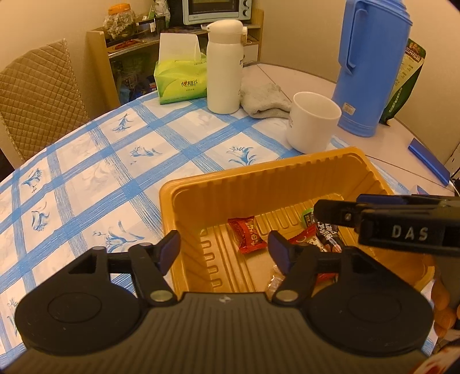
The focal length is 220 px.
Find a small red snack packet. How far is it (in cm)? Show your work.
Pixel: (249, 242)
Edge pixels: (235, 238), (256, 229)
Apparent span = sqrt((256 - 235)^2 + (238 - 229)^2) = 23 px
Physical span ≈ 2.6 cm
Depth = focal length * physical span / apparent span = 220 * 2.6 / 23 = 24.9 cm
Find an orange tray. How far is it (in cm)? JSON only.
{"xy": [275, 191], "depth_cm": 25.7}
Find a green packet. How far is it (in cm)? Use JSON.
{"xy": [179, 79], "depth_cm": 41.3}
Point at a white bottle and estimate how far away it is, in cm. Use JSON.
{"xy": [227, 35], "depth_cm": 30.0}
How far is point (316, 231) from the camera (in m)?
0.23
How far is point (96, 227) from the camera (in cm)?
25.2
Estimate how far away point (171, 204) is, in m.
0.20
